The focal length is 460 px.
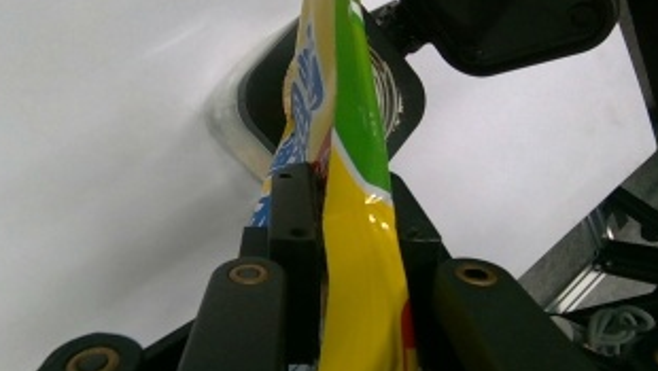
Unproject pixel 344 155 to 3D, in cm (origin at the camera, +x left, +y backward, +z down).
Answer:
(-0.3, -8.9, -0.6)

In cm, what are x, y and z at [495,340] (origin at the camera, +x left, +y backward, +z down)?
(-2.2, -6.2, 2.0)

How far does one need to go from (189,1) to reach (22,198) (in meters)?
0.14

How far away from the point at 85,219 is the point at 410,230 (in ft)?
0.66

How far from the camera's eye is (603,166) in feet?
1.34

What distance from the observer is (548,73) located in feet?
1.22

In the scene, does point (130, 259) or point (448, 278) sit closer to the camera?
point (448, 278)

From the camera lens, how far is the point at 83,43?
0.742ft

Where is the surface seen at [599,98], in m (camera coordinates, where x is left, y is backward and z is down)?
(-0.221, -0.401, -0.071)

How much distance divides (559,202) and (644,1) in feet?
3.60

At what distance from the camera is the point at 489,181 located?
1.164ft

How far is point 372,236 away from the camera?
0.08 metres

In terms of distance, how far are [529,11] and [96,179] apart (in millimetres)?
212

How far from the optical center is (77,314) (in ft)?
0.76

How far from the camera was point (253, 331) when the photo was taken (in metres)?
0.06

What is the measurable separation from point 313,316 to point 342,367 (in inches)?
0.53

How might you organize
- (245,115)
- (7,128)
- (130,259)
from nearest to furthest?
(245,115) → (7,128) → (130,259)

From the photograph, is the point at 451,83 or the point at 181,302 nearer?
the point at 181,302

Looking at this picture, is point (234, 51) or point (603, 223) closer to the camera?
point (234, 51)

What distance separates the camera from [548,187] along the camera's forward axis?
1.257 feet

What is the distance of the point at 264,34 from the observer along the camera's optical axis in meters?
0.27

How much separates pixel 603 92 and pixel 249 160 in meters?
0.32

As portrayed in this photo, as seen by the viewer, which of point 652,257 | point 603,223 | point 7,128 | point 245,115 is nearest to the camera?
point 245,115
